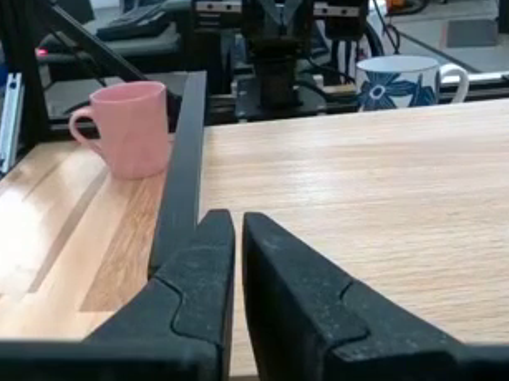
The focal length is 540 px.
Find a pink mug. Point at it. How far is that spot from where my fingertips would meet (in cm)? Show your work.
Where the fingertips would meet: pixel (242, 235), depth ~ 10.9 cm
Pink mug: pixel (133, 128), depth ~ 62.3 cm
Ahead = object depth - fingertip depth = 62.3 - 10.9 = 51.4 cm
Right of the fingertips ~ -7.6 cm
Down from the fingertips ~ -3.6 cm
Distance = sqrt(ahead**2 + right**2 + down**2) = sqrt(51.4**2 + (-7.6)**2 + (-3.6)**2) = 52.1 cm
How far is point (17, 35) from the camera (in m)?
0.78
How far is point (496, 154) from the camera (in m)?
0.25
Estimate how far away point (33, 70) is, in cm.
80.4
